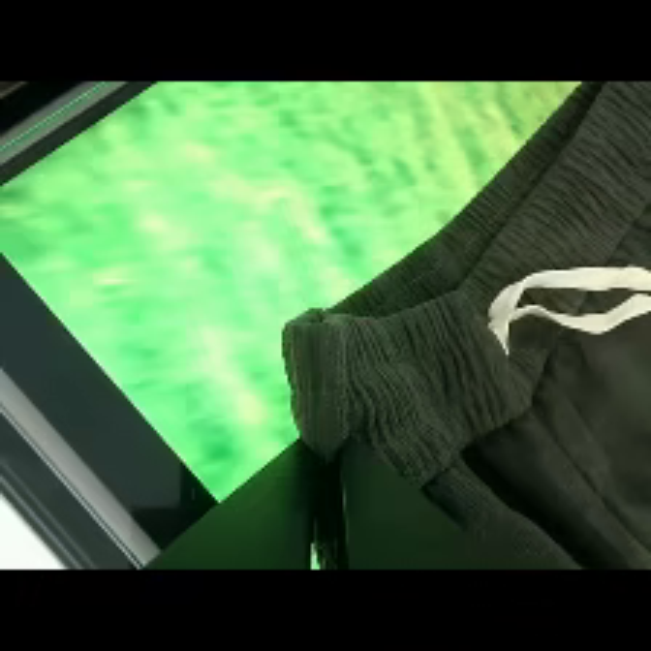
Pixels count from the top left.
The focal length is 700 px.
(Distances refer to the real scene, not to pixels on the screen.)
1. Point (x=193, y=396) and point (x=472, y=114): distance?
Best guess: 20.6 cm.
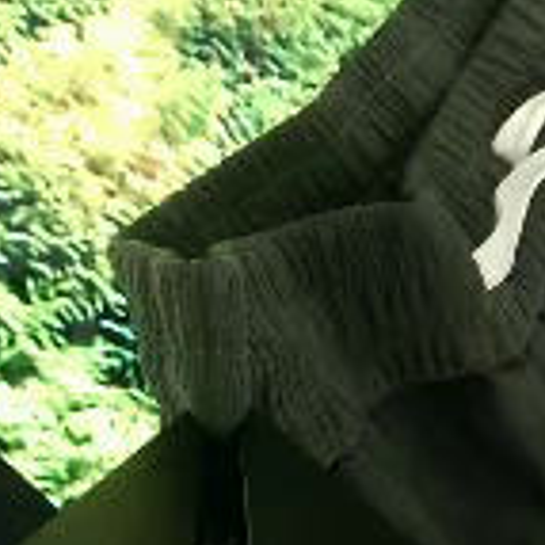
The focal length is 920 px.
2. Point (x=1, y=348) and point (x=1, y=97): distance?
Best guess: 7.3 cm.
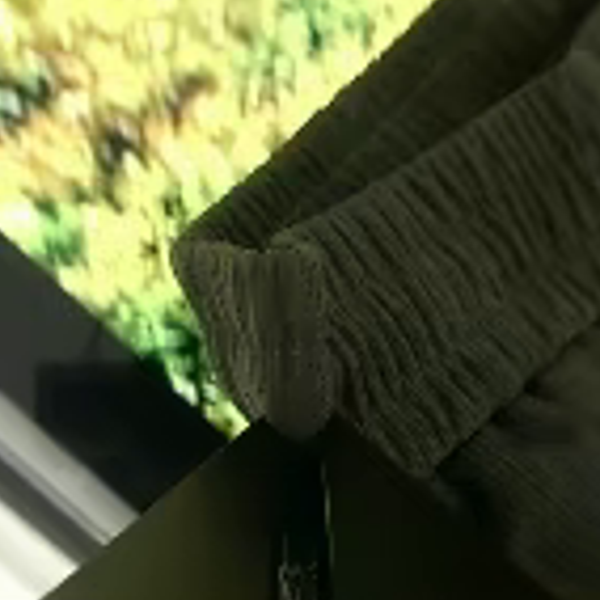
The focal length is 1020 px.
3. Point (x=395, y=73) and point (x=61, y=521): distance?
Best guess: 14.5 cm.
